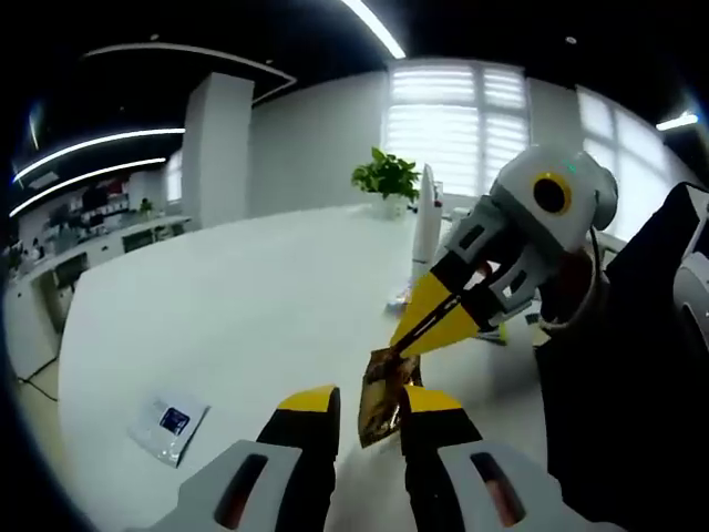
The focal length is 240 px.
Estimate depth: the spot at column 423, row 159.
228.2 cm
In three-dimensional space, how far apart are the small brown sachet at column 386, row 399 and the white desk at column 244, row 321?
20.1 cm
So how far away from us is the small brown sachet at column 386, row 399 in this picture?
11.3 cm
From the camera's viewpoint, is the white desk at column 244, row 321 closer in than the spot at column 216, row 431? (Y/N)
N
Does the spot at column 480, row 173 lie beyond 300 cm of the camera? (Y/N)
N
